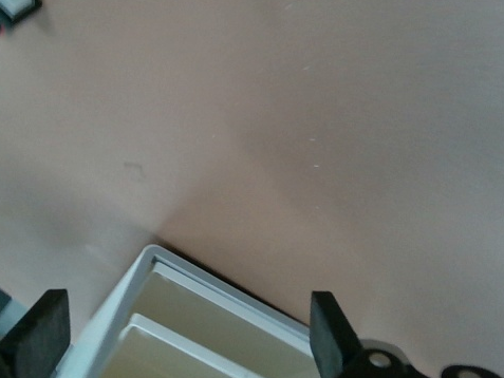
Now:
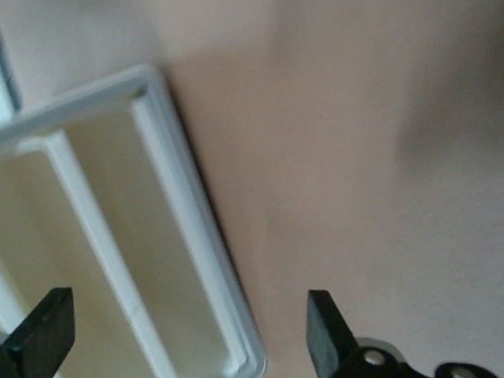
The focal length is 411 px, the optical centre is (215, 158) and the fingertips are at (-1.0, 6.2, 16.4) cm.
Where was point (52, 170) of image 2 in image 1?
[144, 336]
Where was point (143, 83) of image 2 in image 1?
[152, 256]
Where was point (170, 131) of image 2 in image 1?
[183, 267]
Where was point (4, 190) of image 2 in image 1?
[129, 367]
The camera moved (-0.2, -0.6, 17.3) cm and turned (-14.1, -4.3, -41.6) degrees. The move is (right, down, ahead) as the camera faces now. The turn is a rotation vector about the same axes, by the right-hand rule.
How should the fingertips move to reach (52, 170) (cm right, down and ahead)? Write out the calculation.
In image 1: (144, 336)
Lens distortion: small
With the camera's turn undone = (144, 336) rotated by (14.1, 4.3, 41.6) degrees = (117, 158)
Disparity in x = 117 - 52 = 65 px
Pixels from centre = 117 - 215 = -98 px
Depth = (focal length * move right - pixels from centre * move ahead) / disparity = (411 * (-0.2) - (-98) * 17.3) / 65 = (-82.2 - (-1695.4)) / 65 = 1613.2 / 65 = 24.8 cm
Right of the camera = (x - centre x) * depth / focal length = (52 - 215) * 24.8 / 411 = -9.8 cm
Down from the camera = (y - centre y) * depth / focal length = (170 - 158) * 24.8 / 411 = 0.7 cm
From the fingertips = (right, down, depth) - fingertips = (-9.8, 0.7, 24.8) - (-1.0, 6.2, 16.4) = (-8.8, -5.5, 8.4) cm
Is that point where the fingertips would close? no
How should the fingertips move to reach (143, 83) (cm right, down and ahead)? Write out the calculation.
In image 1: (152, 256)
Lens distortion: small
With the camera's turn undone = (152, 256) rotated by (14.1, 4.3, 41.6) degrees = (168, 107)
Disparity in x = 168 - 143 = 25 px
Pixels from centre = 168 - 215 = -47 px
Depth = (focal length * move right - pixels from centre * move ahead) / disparity = (411 * (-0.2) - (-47) * 17.3) / 25 = (-82.2 - (-813.1)) / 25 = 730.9 / 25 = 29.2 cm
Right of the camera = (x - centre x) * depth / focal length = (143 - 215) * 29.2 / 411 = -5.1 cm
Down from the camera = (y - centre y) * depth / focal length = (83 - 158) * 29.2 / 411 = -5.3 cm
From the fingertips = (right, down, depth) - fingertips = (-5.1, -5.3, 29.2) - (-1.0, 6.2, 16.4) = (-4.1, -11.5, 12.8) cm
Is that point where the fingertips would close? no
